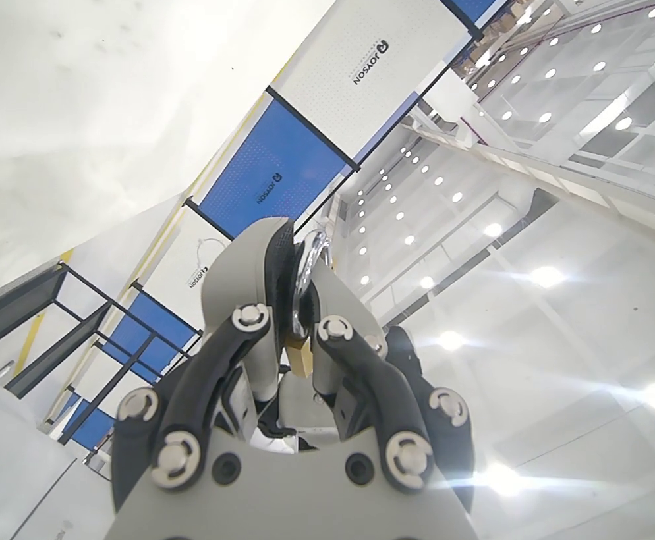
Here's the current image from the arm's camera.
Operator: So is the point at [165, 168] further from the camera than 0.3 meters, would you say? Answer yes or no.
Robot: yes
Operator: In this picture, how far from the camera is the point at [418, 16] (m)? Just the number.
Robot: 2.31
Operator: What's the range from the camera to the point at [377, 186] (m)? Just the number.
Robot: 7.76
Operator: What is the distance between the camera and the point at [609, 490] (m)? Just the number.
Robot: 4.02
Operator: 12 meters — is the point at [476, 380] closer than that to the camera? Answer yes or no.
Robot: yes
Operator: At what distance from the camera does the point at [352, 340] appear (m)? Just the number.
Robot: 0.09
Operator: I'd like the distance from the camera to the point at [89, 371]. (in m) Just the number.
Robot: 4.06
